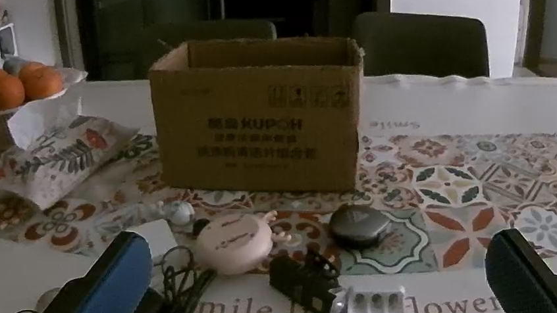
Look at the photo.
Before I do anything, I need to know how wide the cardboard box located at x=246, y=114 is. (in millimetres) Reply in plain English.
225 millimeters, roughly.

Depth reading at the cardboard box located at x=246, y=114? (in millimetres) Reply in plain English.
422 millimeters or so.

